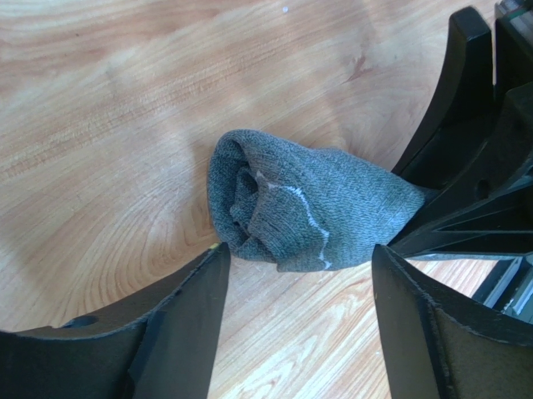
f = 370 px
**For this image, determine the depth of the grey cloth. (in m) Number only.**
0.153

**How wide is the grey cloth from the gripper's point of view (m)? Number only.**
0.056

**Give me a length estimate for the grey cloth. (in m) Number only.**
0.093

